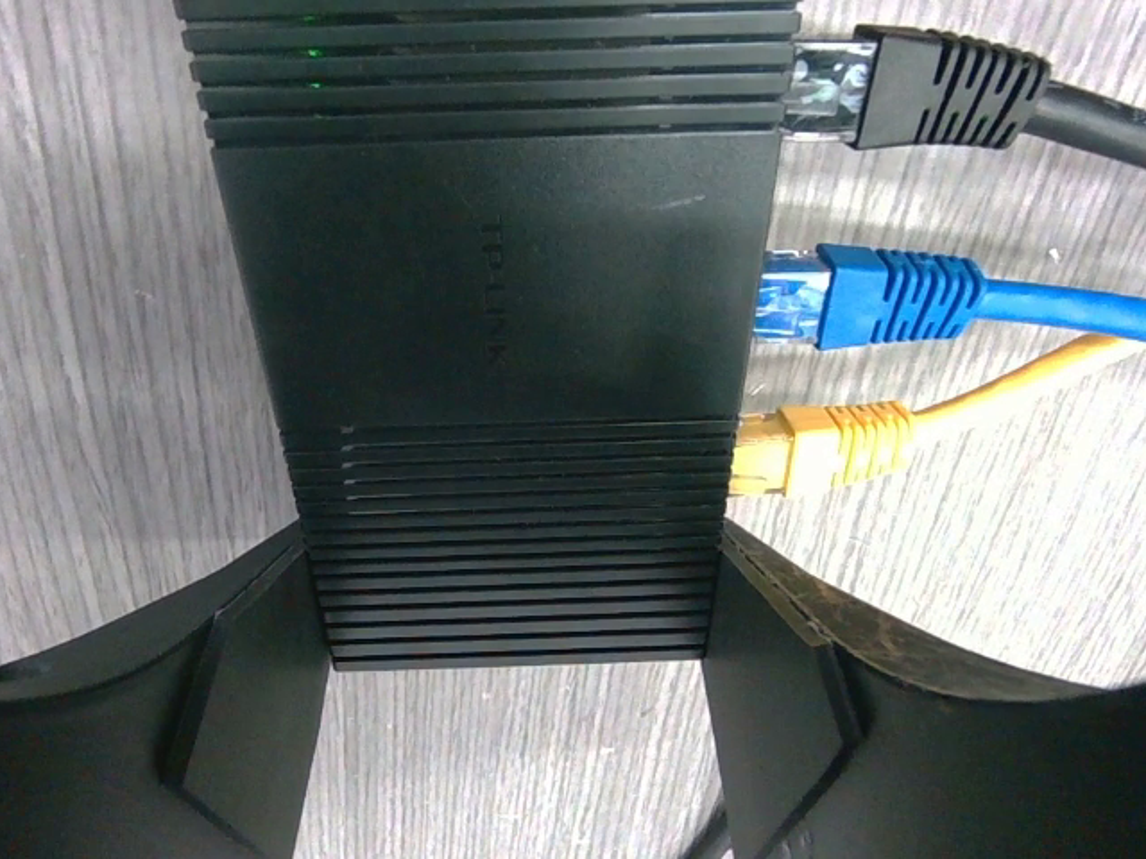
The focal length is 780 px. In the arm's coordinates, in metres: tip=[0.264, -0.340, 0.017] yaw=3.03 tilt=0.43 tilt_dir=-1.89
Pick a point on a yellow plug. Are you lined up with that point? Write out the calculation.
Yellow plug: pixel (813, 448)
Where the gripper would land: (509, 526)
Offset right in the picture: about 0.050 m
Offset up in the picture: about 0.024 m
Picture right, in the arm's axes = (cos(yaw), sin(yaw)) = (cos(3.03), sin(3.03)) = (-0.994, 0.111)
Picture up, in the arm's axes = (-sin(yaw), cos(yaw)) = (-0.111, -0.994)
Move = offset right * picture right + offset up * picture up = 0.050 * (-0.994, 0.111) + 0.024 * (-0.111, -0.994) = (-0.052, -0.018) m
New position = tip + move = (0.264, -0.340) + (-0.052, -0.018) = (0.212, -0.358) m
Length of the move = sqrt((-0.052)^2 + (-0.018)^2) = 0.055 m
Lined up (within 0.02 m)? 0.055 >= 0.02, so no
